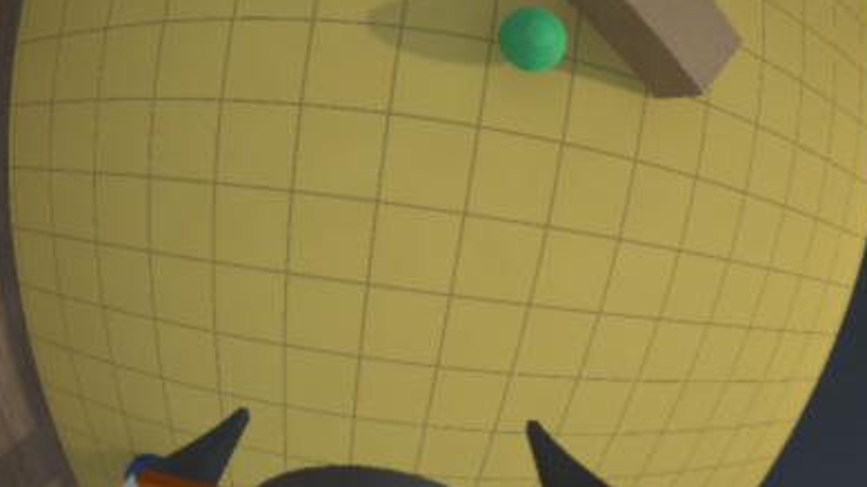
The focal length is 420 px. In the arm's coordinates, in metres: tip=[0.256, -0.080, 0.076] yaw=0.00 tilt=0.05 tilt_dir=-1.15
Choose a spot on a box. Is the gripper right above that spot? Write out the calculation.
Box: pixel (652, 12)
Where the gripper would land: (398, 280)
Gap right in the picture ~ 0.137 m
Gap up in the picture ~ 0.173 m
Picture right, in the arm's axes = (cos(yaw), sin(yaw)) = (cos(0.00), sin(0.00)) = (1.000, 0.000)
Picture up, in the arm's axes = (-sin(yaw), cos(yaw)) = (0.000, 1.000)
Move = gap right * picture right + gap up * picture up = 0.137 * (1.000, 0.000) + 0.173 * (0.000, 1.000) = (0.137, 0.173) m
Target = tip + move = (0.256, -0.080) + (0.137, 0.173) = (0.393, 0.093) m
Length of the move = sqrt(0.137**2 + 0.173**2) = 0.221 m
Lined up (within 0.02 m)? 0.221 >= 0.02, so no
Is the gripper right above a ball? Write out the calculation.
Ball: pixel (532, 38)
Where the gripper would land: (398, 280)
Gap right in the picture ~ 0.071 m
Gap up in the picture ~ 0.150 m
Picture right, in the arm's axes = (cos(yaw), sin(yaw)) = (cos(0.00), sin(0.00)) = (1.000, 0.000)
Picture up, in the arm's axes = (-sin(yaw), cos(yaw)) = (0.000, 1.000)
Move = gap right * picture right + gap up * picture up = 0.071 * (1.000, 0.000) + 0.150 * (0.000, 1.000) = (0.071, 0.150) m
Target = tip + move = (0.256, -0.080) + (0.071, 0.150) = (0.327, 0.070) m
Length of the move = sqrt(0.071**2 + 0.150**2) = 0.166 m
Lined up (within 0.02 m)? 0.166 >= 0.02, so no
